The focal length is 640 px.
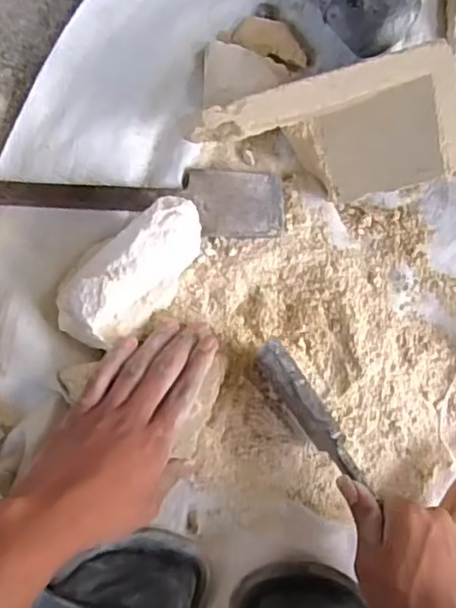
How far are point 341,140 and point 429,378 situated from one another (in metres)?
0.21

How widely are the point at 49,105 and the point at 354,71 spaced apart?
0.810ft

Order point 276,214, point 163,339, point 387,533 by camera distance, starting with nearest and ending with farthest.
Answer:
1. point 387,533
2. point 163,339
3. point 276,214

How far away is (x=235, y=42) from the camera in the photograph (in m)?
0.56

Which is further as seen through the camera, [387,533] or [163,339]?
[163,339]

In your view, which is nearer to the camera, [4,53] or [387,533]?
[387,533]

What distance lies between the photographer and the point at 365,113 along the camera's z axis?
0.51m

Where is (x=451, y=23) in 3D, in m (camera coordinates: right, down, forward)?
(0.199, -0.250, 0.567)

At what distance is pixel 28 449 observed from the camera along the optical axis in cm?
48.5

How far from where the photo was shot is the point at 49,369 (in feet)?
1.66

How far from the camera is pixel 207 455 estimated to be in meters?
0.52

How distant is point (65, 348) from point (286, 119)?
0.792ft

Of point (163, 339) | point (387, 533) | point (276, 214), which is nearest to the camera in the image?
point (387, 533)

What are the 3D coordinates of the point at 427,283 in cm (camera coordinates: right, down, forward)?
(17.5, -1.8, 55.4)

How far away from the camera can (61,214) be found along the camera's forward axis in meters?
0.54

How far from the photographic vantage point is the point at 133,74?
1.791ft

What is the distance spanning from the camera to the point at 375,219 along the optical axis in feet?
1.83

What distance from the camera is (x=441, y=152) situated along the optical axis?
1.603 ft

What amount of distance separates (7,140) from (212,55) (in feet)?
0.60

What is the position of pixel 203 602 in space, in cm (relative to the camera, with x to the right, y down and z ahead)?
(-1.9, 23.2, 49.8)

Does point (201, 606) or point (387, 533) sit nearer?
point (387, 533)

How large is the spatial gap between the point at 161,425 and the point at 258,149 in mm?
256

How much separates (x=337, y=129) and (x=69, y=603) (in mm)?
411
